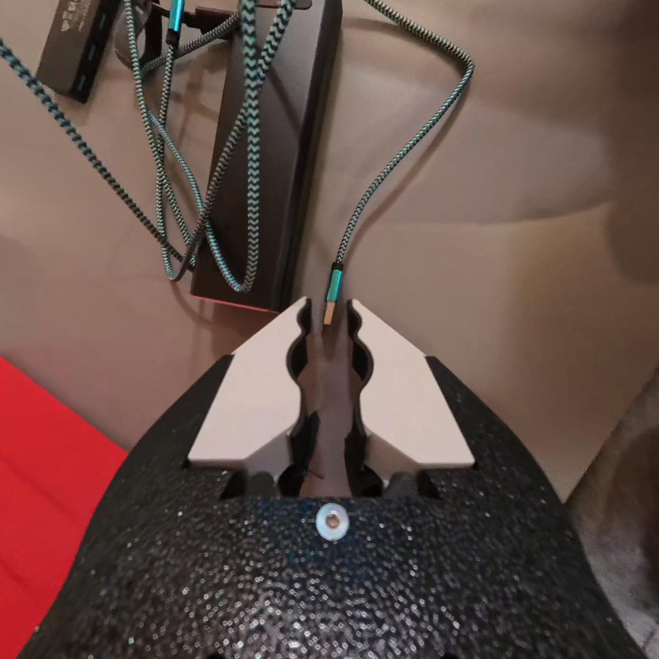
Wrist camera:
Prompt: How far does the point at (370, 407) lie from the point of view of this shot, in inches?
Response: 3.0 in.

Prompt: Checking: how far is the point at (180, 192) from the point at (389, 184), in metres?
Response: 0.129 m.

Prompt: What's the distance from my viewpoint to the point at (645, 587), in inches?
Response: 7.5 in.

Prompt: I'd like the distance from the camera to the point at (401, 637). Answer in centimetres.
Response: 3.8 cm.

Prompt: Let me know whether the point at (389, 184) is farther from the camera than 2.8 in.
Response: Yes.

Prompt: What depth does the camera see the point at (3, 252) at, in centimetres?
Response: 20.2 cm.

